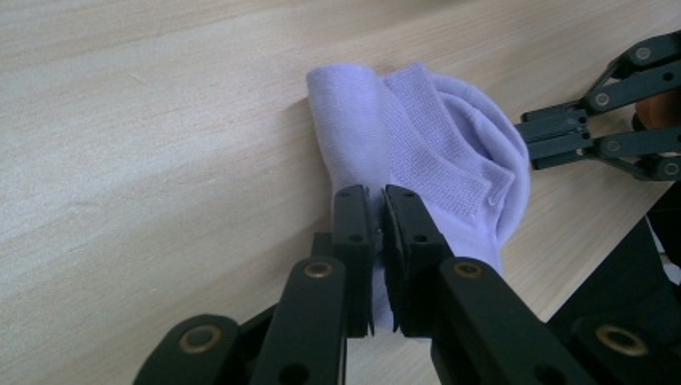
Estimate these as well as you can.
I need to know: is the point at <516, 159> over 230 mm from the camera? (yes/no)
No
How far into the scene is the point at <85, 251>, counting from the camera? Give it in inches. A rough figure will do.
4
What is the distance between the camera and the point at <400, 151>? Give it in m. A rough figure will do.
0.13
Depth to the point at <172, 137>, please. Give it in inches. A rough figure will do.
5
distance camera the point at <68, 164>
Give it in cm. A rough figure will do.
10
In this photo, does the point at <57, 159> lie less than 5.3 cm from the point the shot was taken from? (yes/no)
No
